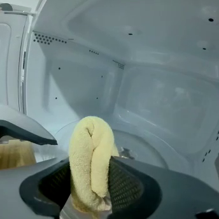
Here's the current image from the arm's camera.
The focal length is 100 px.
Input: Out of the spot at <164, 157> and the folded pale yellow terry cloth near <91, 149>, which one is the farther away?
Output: the spot at <164, 157>
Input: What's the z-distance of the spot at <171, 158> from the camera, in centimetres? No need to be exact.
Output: about 18 cm
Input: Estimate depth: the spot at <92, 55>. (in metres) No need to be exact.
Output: about 0.20 m
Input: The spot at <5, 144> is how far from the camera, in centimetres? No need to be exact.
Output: about 12 cm
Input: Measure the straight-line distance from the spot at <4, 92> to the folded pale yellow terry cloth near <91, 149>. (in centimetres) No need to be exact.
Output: about 17 cm
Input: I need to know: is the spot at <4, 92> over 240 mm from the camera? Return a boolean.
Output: false
